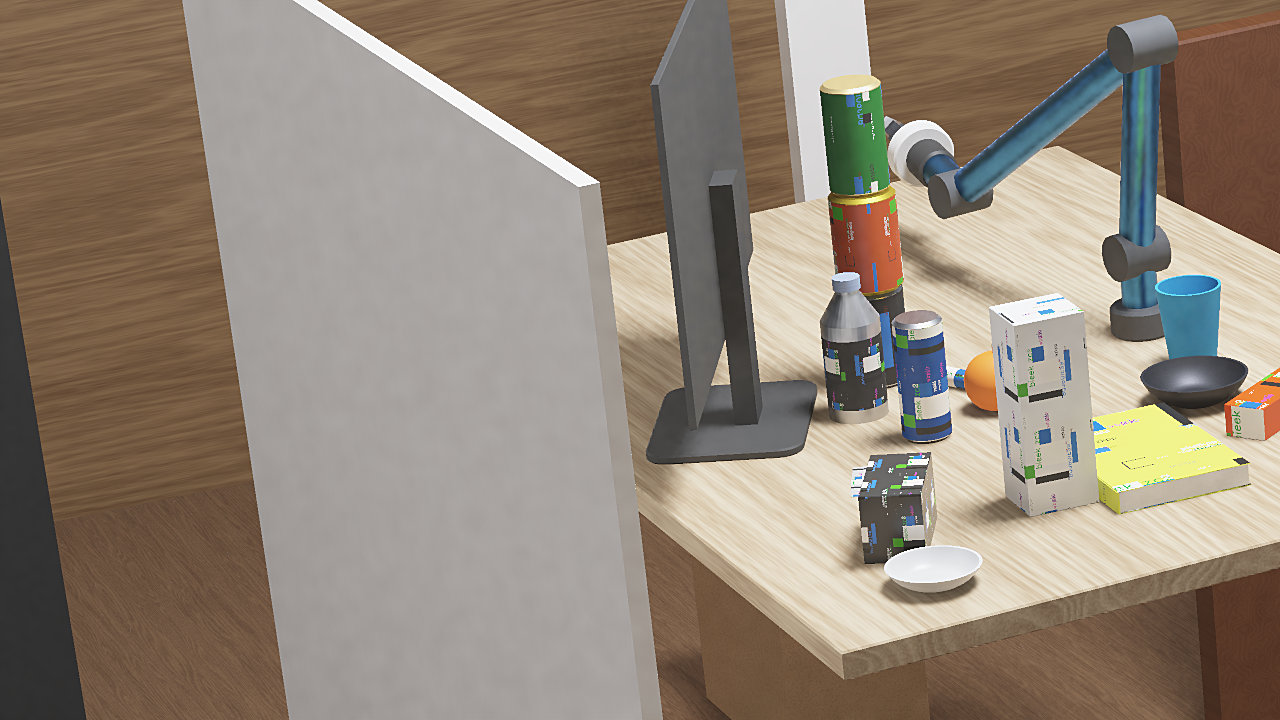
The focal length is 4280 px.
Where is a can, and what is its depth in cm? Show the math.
Pixel: (855, 136)
Edges: (849, 75), (861, 197)
Apparent span = √((861 − 849)² + (197 − 75)²) = 123 px
Real span ≈ 13.2 cm
Distance from the camera = focal length × real span / apparent span = 4280 × 13.2 / 123 = 459.3 cm
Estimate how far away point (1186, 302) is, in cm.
459.6
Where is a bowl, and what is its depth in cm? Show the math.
Pixel: (933, 568)
Edges: (886, 572), (980, 565)
Apparent span = √((980 − 886)² + (572 − 565)²) = 94 px
Real span ≈ 9.1 cm
Distance from the camera = focal length × real span / apparent span = 4280 × 9.1 / 94 = 414.3 cm
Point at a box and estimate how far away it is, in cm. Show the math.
Pixel: (1044, 404)
Edges: (1035, 298), (1054, 511)
Apparent span = √((1054 − 1035)² + (511 − 298)²) = 214 px
Real span ≈ 21.5 cm
Distance from the camera = focal length × real span / apparent span = 4280 × 21.5 / 214 = 430.0 cm
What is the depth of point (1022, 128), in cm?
481.8
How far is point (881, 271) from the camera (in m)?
4.641
